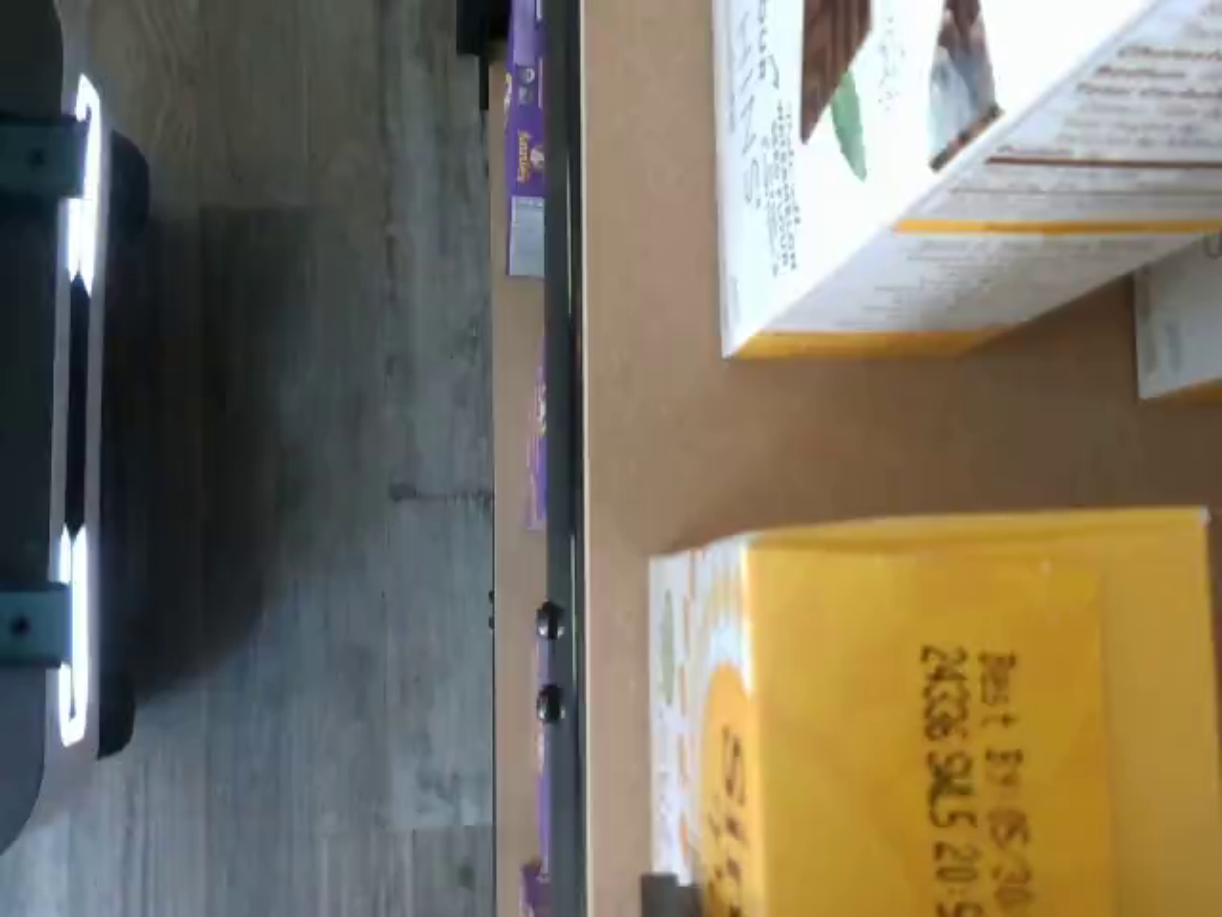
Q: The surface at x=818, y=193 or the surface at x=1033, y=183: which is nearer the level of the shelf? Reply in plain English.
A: It's the surface at x=818, y=193.
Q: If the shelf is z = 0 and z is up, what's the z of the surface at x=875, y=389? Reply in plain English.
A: Its height is 0.000 metres.
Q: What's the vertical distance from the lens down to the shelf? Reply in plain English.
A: The camera is at 0.241 metres.
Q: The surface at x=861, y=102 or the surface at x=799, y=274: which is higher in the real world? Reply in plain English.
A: The surface at x=861, y=102 is higher.
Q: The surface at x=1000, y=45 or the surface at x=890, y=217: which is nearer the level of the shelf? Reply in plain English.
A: It's the surface at x=890, y=217.
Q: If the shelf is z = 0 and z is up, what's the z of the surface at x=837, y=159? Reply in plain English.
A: It's 0.084 metres up.
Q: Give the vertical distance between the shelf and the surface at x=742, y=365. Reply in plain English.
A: Its height is 0.000 metres.
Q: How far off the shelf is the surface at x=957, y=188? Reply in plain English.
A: It's 0.111 metres up.
